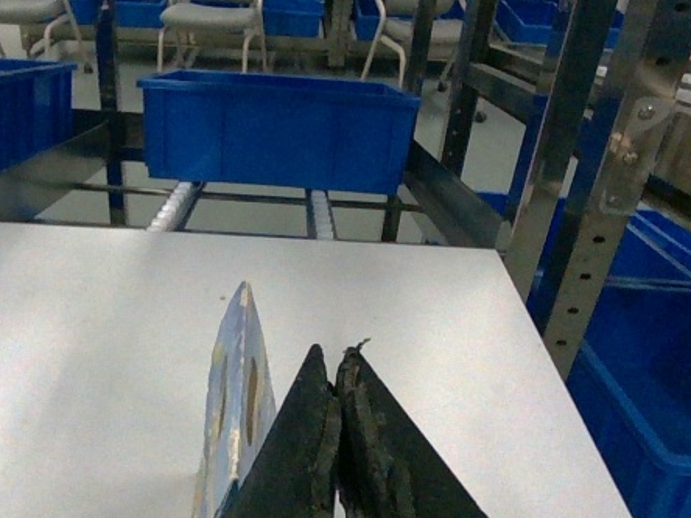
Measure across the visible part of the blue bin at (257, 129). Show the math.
Actual size ≈ 45.8 cm
Endpoints: (146, 122), (411, 139)
Apparent size = √((411 − 146)² + (139 − 122)²) = 266 px
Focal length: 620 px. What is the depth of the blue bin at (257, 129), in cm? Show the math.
Depth = focal length × actual size ÷ apparent size = 620 × 45.8 ÷ 266 = 106.8 cm
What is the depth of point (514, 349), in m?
0.53
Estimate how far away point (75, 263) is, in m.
0.61
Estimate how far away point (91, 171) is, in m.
1.28
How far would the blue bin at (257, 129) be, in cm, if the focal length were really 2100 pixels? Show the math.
Depth = focal length × actual size ÷ apparent size = 2100 × 45.8 ÷ 266 = 361.6 cm
